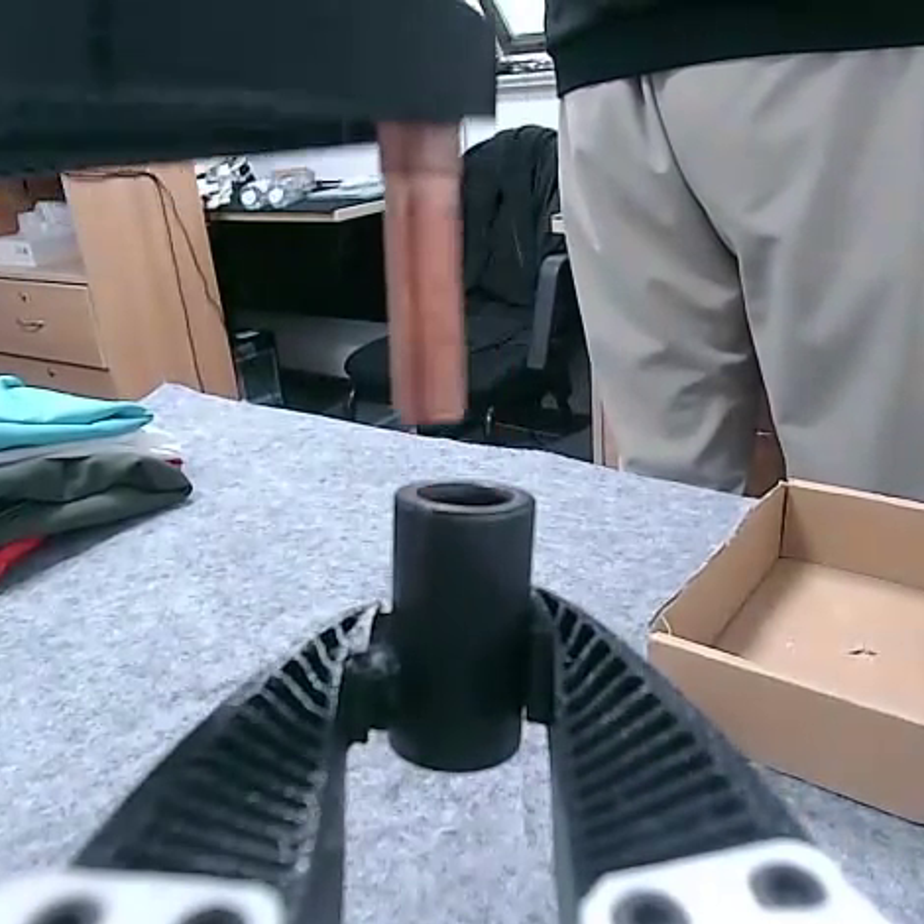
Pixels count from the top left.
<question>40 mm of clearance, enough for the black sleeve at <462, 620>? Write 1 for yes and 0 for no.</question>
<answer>1</answer>
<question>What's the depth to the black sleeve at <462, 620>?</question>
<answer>Roughly 116 mm from the viewpoint.</answer>
